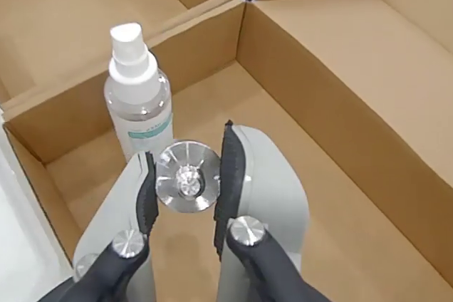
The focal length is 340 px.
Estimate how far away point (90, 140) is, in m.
0.289
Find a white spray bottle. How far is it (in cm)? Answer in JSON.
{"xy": [137, 90], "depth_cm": 18.4}
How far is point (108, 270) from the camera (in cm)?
8.1
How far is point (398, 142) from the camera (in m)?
0.227
